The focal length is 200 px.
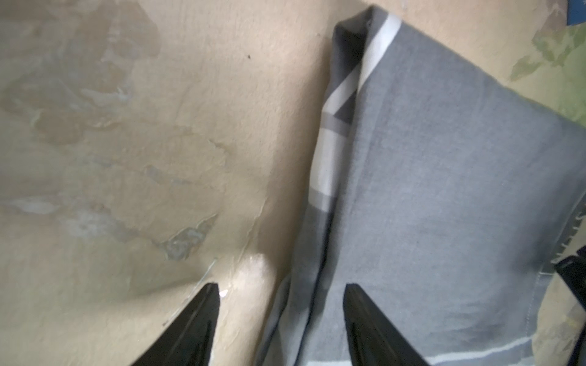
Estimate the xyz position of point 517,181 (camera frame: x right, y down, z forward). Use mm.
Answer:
(159, 3, 139)

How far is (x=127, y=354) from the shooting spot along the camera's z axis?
97 millimetres

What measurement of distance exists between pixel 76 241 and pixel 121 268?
20 mm

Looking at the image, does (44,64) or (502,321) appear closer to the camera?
(44,64)

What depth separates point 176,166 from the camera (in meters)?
0.09

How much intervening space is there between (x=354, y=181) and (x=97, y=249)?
0.12 m

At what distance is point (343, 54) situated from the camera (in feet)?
0.31

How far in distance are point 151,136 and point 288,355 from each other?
12.2 cm

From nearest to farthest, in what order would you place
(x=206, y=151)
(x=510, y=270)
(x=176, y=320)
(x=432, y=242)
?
(x=176, y=320), (x=206, y=151), (x=432, y=242), (x=510, y=270)

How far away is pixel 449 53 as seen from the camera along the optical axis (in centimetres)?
10.2

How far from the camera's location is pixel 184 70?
0.275ft

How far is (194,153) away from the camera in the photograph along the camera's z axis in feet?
0.30

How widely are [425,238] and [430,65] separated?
0.09 metres

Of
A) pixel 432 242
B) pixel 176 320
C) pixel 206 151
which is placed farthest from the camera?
pixel 432 242

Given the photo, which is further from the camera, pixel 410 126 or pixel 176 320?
pixel 410 126

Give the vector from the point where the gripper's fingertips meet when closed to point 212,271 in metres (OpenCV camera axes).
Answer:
(-0.035, -0.007, 0.007)

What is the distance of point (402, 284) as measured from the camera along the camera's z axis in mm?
129

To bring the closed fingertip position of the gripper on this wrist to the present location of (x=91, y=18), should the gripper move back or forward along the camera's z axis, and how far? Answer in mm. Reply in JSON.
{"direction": "back", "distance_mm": 23}

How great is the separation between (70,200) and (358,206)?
4.91 inches

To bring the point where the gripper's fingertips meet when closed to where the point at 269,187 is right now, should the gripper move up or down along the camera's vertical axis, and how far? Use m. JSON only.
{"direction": "up", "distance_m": 0.046}

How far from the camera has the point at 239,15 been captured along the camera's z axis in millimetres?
86

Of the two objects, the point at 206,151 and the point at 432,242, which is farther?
the point at 432,242

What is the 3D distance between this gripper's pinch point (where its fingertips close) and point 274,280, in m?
0.02

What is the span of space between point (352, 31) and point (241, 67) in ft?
0.17

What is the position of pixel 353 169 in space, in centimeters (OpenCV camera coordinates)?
(3.3, -0.4, 9.6)

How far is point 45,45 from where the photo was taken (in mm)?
70

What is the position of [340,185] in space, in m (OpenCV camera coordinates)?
(0.028, 0.004, 0.100)
